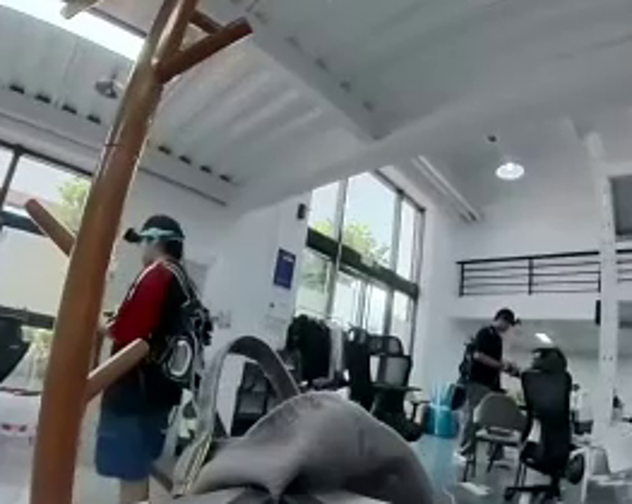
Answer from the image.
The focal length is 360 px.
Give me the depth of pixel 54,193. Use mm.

2933 mm or so.

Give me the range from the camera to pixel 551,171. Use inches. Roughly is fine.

Around 259 in.

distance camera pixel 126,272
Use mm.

It's 2653 mm away.

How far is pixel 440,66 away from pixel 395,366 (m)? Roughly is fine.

approx 2.17 m

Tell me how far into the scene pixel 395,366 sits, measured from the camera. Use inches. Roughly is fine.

Pixel 395,366 sits about 111 in away.

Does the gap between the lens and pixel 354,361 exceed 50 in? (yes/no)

yes

